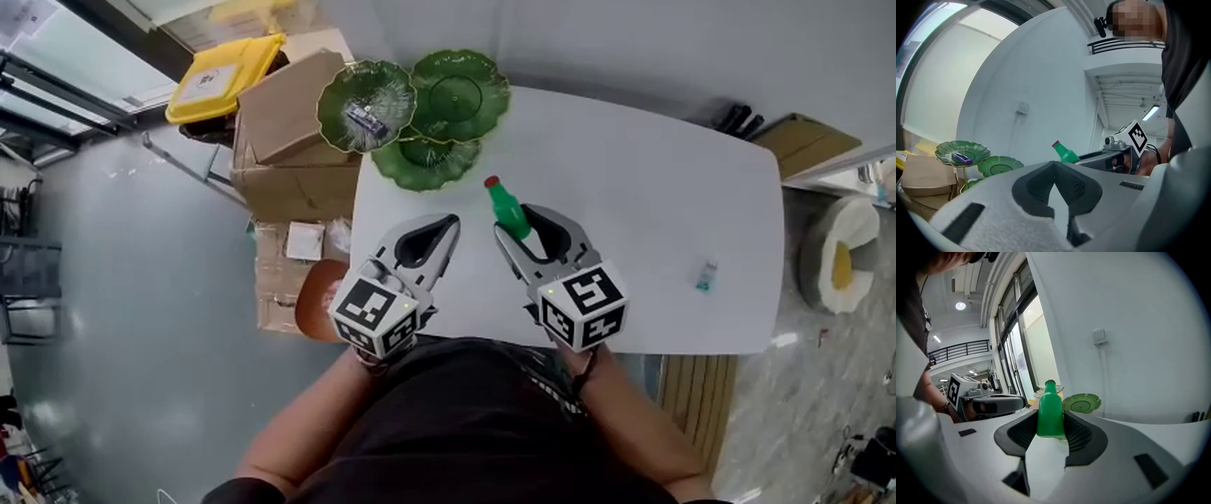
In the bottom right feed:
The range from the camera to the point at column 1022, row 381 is 2090 mm.
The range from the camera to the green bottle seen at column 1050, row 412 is 93 mm.
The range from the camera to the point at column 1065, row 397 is 668 mm.
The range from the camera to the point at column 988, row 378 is 3257 mm.
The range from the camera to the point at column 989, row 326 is 2995 mm.
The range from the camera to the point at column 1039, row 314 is 1066 mm.
